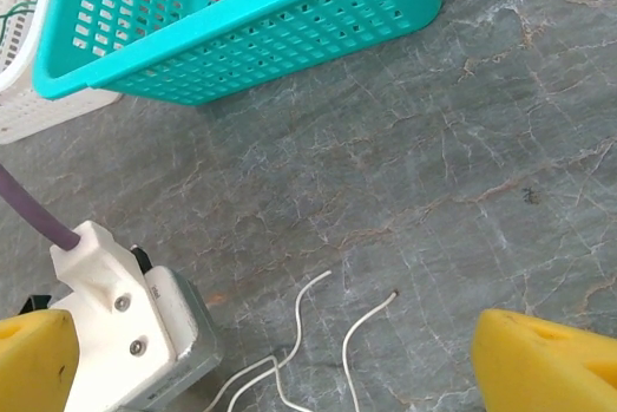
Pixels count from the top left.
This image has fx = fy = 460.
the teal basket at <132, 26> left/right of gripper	left
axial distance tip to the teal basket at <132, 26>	28.0 cm
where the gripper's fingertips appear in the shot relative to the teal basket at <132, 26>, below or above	below
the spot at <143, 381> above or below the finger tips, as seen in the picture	below
